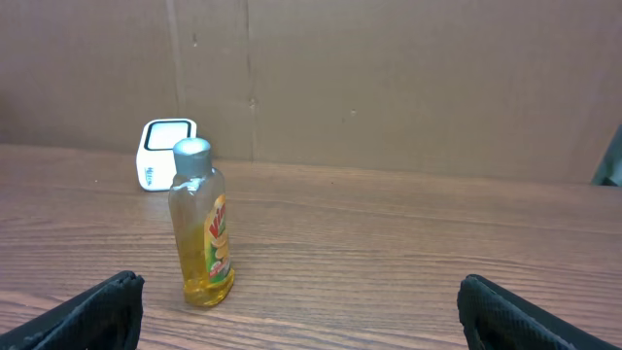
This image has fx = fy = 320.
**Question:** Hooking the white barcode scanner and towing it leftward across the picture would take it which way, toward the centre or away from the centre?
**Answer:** away from the centre

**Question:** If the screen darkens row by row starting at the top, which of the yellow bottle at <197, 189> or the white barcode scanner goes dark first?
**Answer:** the white barcode scanner

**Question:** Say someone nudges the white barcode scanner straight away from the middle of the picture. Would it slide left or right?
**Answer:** left

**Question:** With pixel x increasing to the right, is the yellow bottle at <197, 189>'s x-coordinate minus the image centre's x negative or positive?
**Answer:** negative

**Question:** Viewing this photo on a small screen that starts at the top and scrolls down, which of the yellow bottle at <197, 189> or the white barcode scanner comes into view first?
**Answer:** the white barcode scanner

